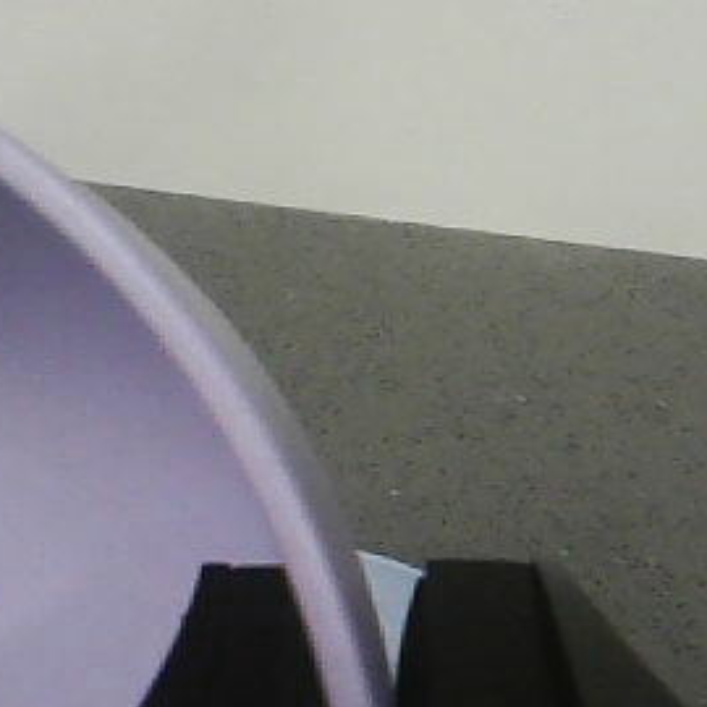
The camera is 33.3 centimetres above the work surface.
